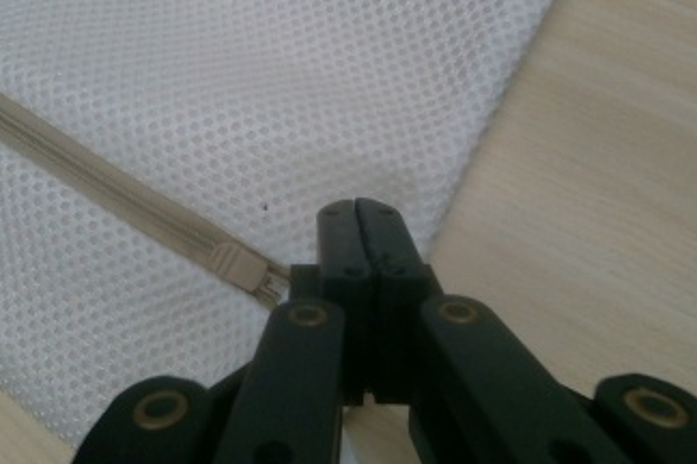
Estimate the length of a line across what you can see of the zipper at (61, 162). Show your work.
Physical size ≈ 1.2 cm
Edges: (54, 175), (74, 142)
Size in pixels = √((74 − 54)² + (175 − 142)²) = 39 px
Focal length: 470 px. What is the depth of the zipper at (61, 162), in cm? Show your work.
Distance from the camera = focal length × physical size / size in pixels = 470 × 1.2 / 39 = 14.5 cm
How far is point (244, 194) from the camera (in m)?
0.139
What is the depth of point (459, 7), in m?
0.145
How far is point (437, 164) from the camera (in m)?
0.133
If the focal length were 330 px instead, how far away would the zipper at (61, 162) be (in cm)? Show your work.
Distance from the camera = focal length × physical size / size in pixels = 330 × 1.2 / 39 = 10.2 cm
